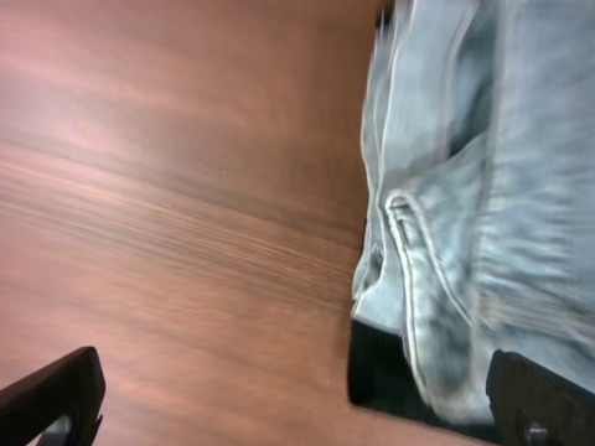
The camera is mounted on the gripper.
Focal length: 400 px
1. The surface at (84, 198) further away than the surface at (550, 296)? (yes/no)
yes
2. Please identify which of the surface at (315, 177) and the surface at (568, 48) is nearest the camera. Tell me briefly.
The surface at (568, 48) is nearer the lens.
3. Depth comparison between the surface at (565, 295) and the surface at (377, 88): which is farther? Tell me briefly.
My answer is the surface at (377, 88).
4. From where this photo was taken, how far away is the surface at (441, 258), in m? A rough figure will do. Tell me briefly.
Looks like 0.18 metres.
